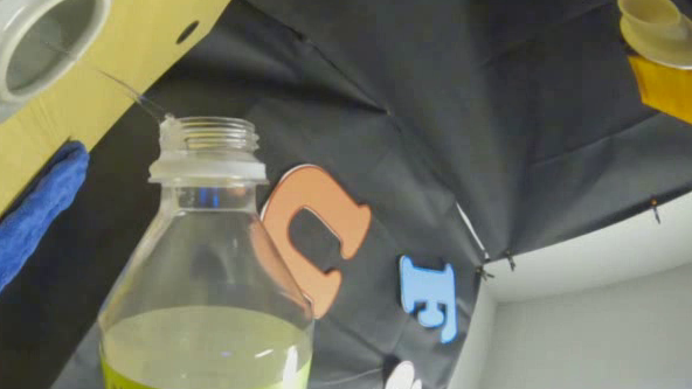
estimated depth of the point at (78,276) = 18.6 inches
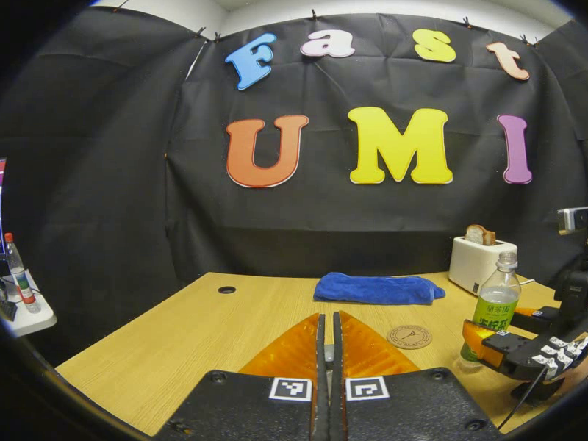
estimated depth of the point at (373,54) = 26.3 inches
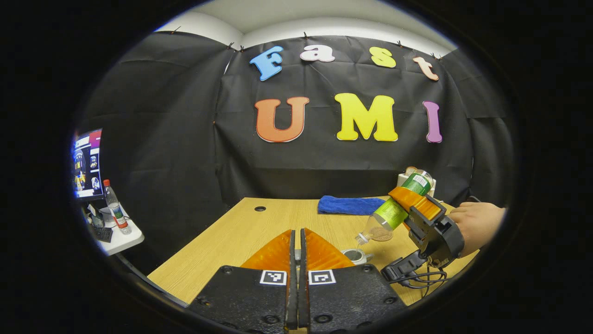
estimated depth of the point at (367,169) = 27.1 inches
